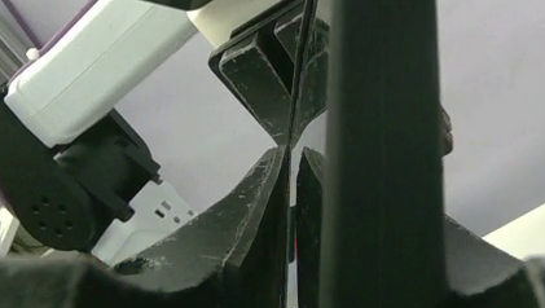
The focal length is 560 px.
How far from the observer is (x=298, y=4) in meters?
0.22

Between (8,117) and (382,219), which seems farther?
(8,117)

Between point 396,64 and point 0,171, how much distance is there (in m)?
0.40

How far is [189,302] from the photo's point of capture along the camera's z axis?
50mm

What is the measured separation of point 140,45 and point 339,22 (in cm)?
30.1

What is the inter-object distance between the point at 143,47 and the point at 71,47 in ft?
0.16

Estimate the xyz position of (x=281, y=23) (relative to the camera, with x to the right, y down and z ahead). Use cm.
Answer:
(0.4, -5.1, 21.8)

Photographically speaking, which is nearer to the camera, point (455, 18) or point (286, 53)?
point (286, 53)

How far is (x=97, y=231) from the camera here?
427 mm

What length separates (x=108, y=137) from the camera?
0.45m

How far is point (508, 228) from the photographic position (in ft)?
2.19

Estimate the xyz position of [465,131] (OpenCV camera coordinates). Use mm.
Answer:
(245, -28, 692)

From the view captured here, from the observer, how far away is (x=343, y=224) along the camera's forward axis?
64 mm

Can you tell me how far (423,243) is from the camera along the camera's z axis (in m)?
0.06

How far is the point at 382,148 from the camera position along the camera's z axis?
0.07 meters

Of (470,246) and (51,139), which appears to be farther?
(51,139)

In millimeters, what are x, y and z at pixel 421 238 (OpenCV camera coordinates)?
(17, 9, 63)

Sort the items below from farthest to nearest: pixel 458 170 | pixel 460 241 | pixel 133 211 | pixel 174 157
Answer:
pixel 174 157 > pixel 458 170 > pixel 133 211 > pixel 460 241

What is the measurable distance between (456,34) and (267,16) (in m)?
0.47

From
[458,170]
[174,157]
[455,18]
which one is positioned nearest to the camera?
[455,18]

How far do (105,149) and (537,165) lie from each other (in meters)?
0.53

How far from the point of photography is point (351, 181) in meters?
0.07

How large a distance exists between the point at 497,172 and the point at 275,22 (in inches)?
22.29
